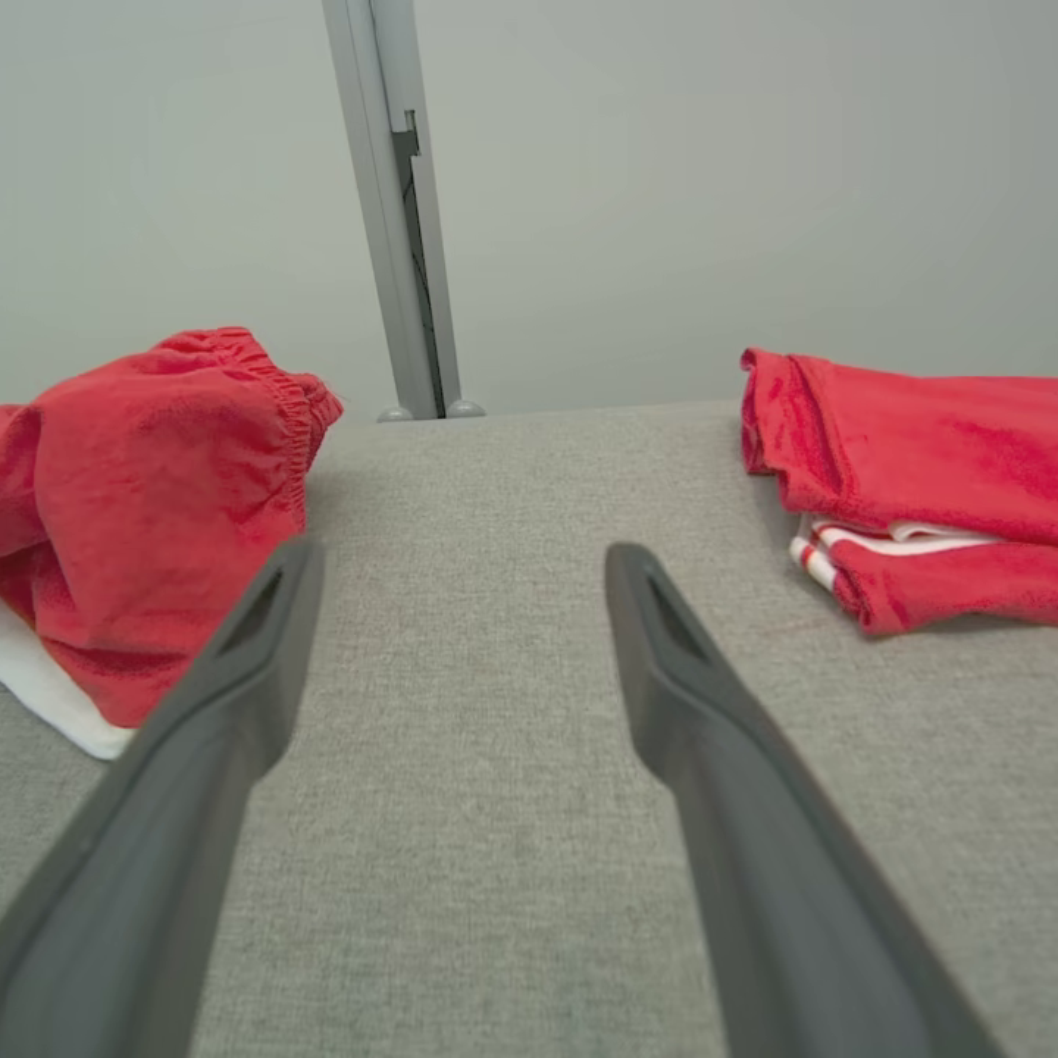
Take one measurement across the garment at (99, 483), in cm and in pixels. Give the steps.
True size ~ 13.4 cm
Opposite edges: (1, 600), (230, 328)
Size in pixels = sqrt((230 - 1)**2 + (600 - 328)**2) = 356 px
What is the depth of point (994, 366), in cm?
64.3
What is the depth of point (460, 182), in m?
0.606
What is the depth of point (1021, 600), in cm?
22.1
